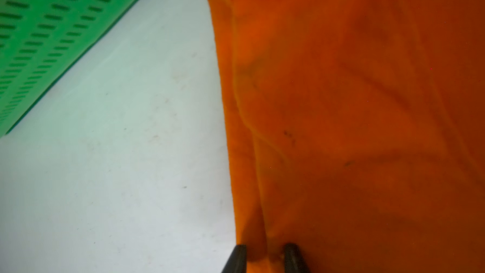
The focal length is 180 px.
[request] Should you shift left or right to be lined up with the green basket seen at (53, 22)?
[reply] left
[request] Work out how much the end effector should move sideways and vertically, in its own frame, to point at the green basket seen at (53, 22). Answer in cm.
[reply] 10.9 left, then 10.1 up
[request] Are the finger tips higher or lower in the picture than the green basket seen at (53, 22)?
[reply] lower
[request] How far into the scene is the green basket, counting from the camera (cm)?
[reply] 9.5
